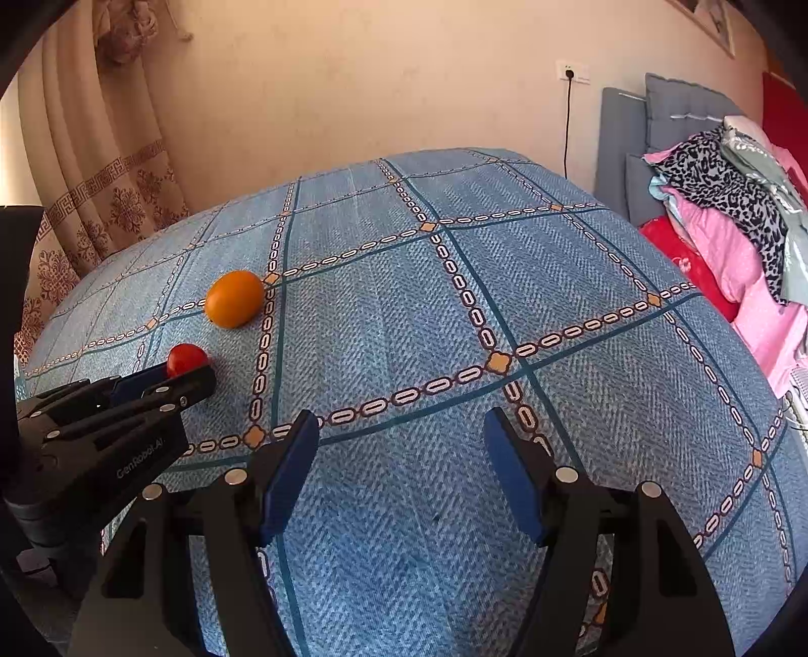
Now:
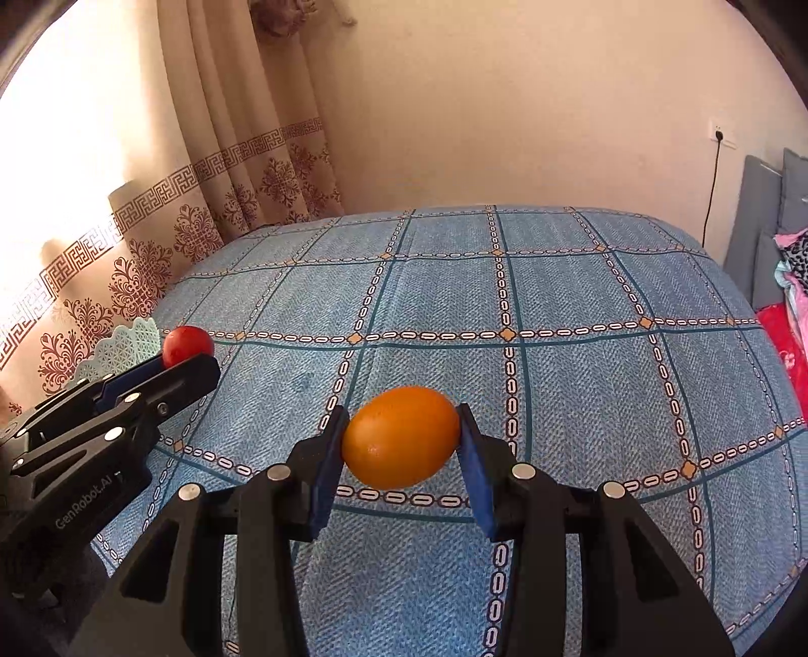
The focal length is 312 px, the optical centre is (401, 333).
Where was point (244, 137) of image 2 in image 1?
[90, 173]
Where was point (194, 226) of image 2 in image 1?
[52, 270]
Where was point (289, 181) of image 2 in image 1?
[134, 207]
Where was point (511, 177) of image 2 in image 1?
[349, 155]
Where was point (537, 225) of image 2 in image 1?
[334, 181]
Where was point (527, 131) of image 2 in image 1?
[360, 107]
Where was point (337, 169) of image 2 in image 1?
[184, 186]
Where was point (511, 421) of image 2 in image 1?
[262, 355]
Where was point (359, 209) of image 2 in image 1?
hidden
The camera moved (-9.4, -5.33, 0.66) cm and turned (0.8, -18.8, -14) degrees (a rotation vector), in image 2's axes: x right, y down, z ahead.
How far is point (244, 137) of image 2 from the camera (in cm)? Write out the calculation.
Same point in image 1: (90, 173)
Lens distortion: too large to triangulate
Depth ≈ 56.0 cm
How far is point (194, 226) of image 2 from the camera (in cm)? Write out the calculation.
Same point in image 1: (52, 270)
Lens distortion: too large to triangulate
Depth ≈ 47.6 cm
